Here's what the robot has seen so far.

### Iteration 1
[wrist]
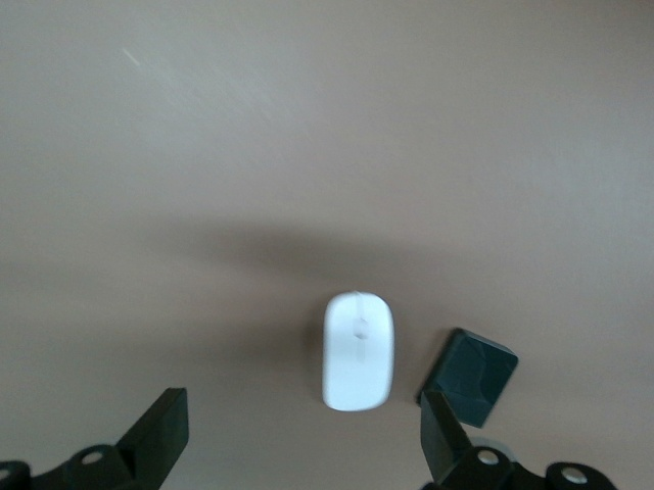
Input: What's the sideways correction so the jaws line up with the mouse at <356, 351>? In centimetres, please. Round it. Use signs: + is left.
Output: -3
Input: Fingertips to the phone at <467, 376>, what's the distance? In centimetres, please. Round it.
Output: 26

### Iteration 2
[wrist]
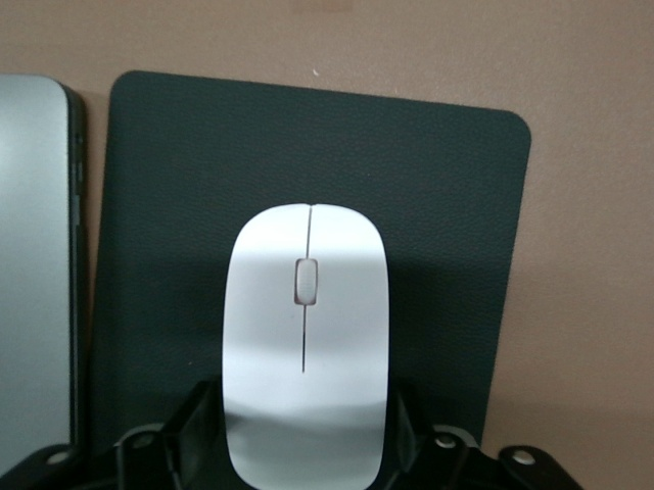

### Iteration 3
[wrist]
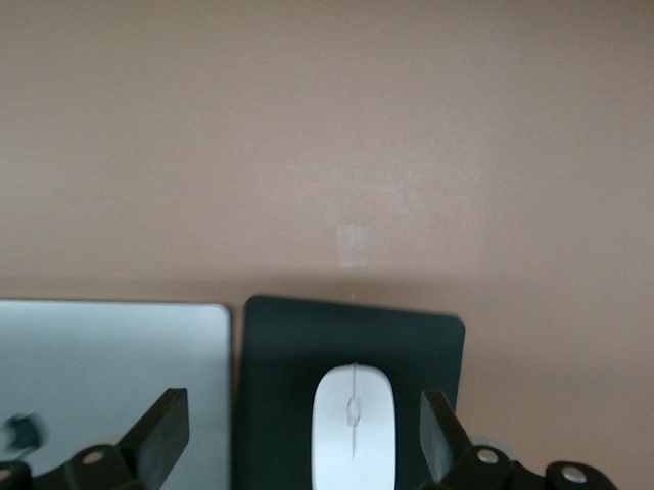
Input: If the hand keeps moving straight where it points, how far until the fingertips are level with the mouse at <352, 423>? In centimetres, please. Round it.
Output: 10
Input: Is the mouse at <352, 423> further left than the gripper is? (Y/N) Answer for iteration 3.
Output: N
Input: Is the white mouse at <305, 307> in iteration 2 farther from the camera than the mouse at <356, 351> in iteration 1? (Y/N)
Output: N
